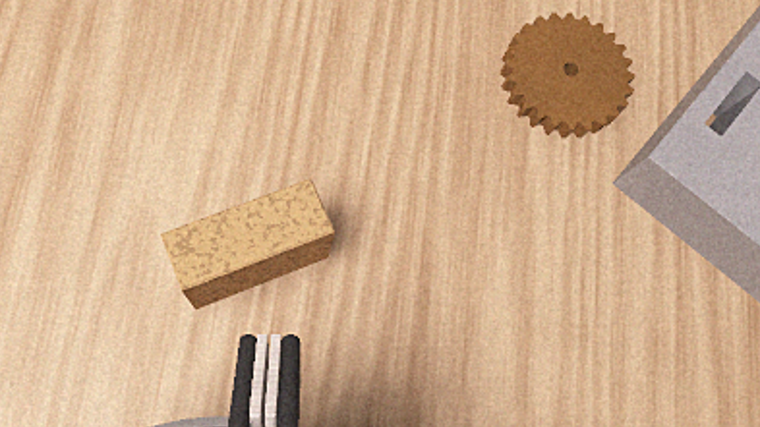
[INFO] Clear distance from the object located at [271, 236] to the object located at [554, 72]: 9.1 centimetres
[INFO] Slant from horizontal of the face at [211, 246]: 0°
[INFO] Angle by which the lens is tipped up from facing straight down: 20°
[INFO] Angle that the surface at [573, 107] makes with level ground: 0°
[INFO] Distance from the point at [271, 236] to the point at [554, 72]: 13.4 centimetres
